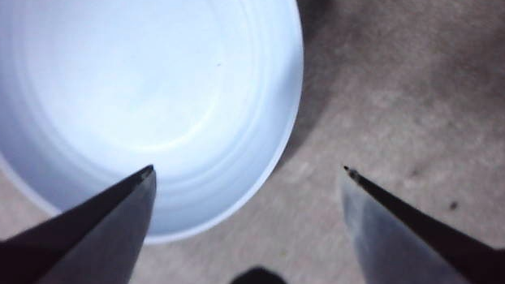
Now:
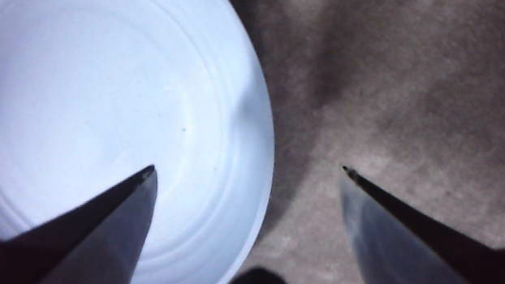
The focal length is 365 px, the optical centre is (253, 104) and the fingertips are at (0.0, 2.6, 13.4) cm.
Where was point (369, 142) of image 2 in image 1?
[383, 77]
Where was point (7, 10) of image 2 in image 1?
out of view
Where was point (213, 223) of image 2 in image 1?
[239, 150]
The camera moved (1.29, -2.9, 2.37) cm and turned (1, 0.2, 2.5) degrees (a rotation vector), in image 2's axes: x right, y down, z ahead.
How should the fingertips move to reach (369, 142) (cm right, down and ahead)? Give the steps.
Same point in image 1: (383, 77)
Lens distortion: small
With the camera's turn undone = (383, 77) rotated by (-1, -0.2, -2.5) degrees = (380, 78)
Disparity in y = 78 − 142 = -64 px
Pixels from centre = 78 − 104 = -26 px
Depth = (focal length × move down − pixels from centre × move ahead) ÷ disparity = (365 × (-2.9) − (-26) × 2.37) ÷ (-64) = (-1058.5 − (-61.62)) ÷ (-64) = -996.88 ÷ (-64) = 15.6 cm
Right of the camera = (x − centre x) × depth ÷ focal length = (369 − 253) × 15.6 ÷ 365 = 5.0 cm
Down from the camera = (y − centre y) × depth ÷ focal length = (142 − 104) × 15.6 ÷ 365 = 1.6 cm
From the fingertips = (right, down, depth) − fingertips = (5.0, 1.6, 15.6) − (0.0, 2.6, 13.4) = (5.0, -1.0, 2.2) cm
Would the fingertips close on that exact spot? no
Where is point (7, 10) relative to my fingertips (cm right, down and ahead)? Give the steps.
Same point in image 1: out of view, so can't triangulate
Depth by eye ≈ 17.7 cm
Right of the camera = (x − centre x) × depth ÷ focal length = (7 − 253) × 17.7 ÷ 365 = -11.9 cm
Down from the camera = (y − centre y) × depth ÷ focal length = (10 − 104) × 17.7 ÷ 365 = -4.6 cm
From the fingertips = (right, down, depth) − fingertips = (-11.9, -4.6, 17.7) − (0.0, 2.6, 13.4) = (-11.9, -7.2, 4.3) cm
Would the fingertips close on that exact spot? no
